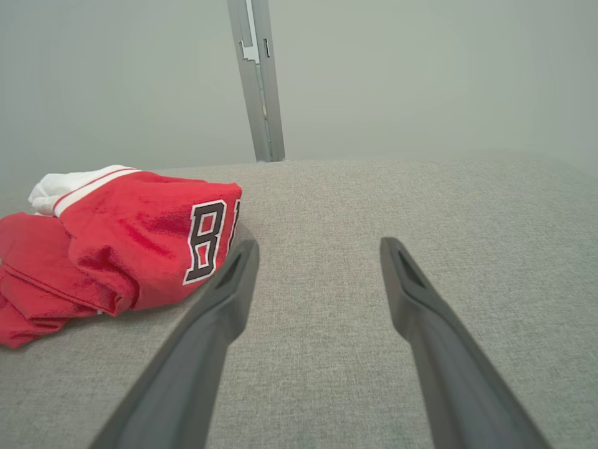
How much distance separates the camera from the surface at x=572, y=226 in millimetres?
Answer:
281 millimetres
How much distance separates the camera from the surface at x=69, y=48 in millimetres?
Answer:
624 millimetres
How much distance separates the camera from the surface at x=546, y=261 in millimetres?
Answer:
244 millimetres
How much distance separates the camera from the surface at x=314, y=86 in millimetres?
Answer:
684 millimetres
How much distance separates the camera from the surface at x=428, y=86 in millimetres?
Answer:
682 millimetres
How much distance separates the camera from the surface at x=186, y=241 in millimetres?
Answer:
238 millimetres
i need the depth for the surface at x=366, y=369
I need it in millimetres.
Answer:
184 millimetres
dist the surface at x=69, y=48 to the surface at x=428, y=86 in millimetres?
Answer:
771 millimetres
